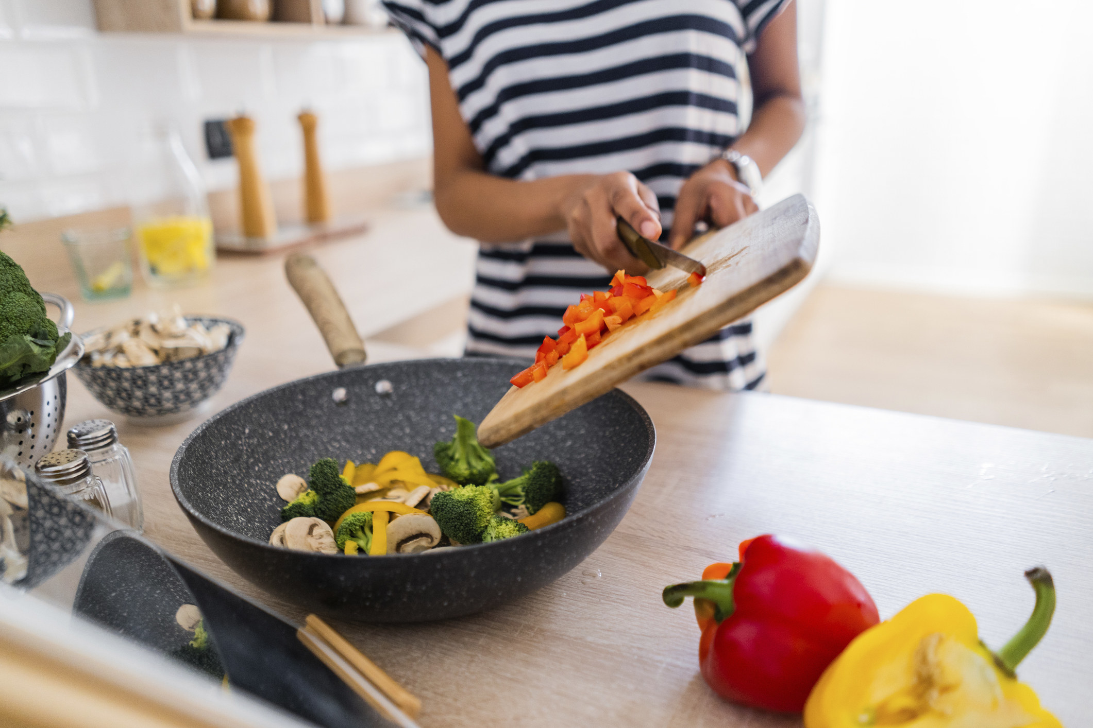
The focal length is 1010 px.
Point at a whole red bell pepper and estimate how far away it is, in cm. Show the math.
Location: (773, 620)
Endpoints: (699, 651), (862, 587)
Apparent size = √((862 − 699)² + (651 − 587)²) = 175 px
Real size ≈ 8.8 cm
Distance from the camera = focal length × real size / apparent size = 1010 × 8.8 / 175 = 50.8 cm
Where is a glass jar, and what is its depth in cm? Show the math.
Location: (172, 215)
Endpoints: (163, 128), (178, 284)
Apparent size = √((178 − 163)² + (284 − 128)²) = 157 px
Real size ≈ 21.7 cm
Distance from the camera = focal length × real size / apparent size = 1010 × 21.7 / 157 = 139.6 cm
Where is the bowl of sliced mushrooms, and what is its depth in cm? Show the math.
Location: (160, 363)
Endpoints: (81, 379), (236, 348)
Apparent size = √((236 − 81)² + (379 − 348)²) = 158 px
Real size ≈ 12.9 cm
Distance from the camera = focal length × real size / apparent size = 1010 × 12.9 / 158 = 82.5 cm
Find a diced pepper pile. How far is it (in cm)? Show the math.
Location: (596, 323)
Endpoints: (508, 380), (696, 273)
Apparent size = √((696 − 508)² + (380 − 273)²) = 216 px
Real size ≈ 13.6 cm
Distance from the camera = focal length × real size / apparent size = 1010 × 13.6 / 216 = 63.6 cm
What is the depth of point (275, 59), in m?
1.67
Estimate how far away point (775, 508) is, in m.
0.69
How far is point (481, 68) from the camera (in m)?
1.00
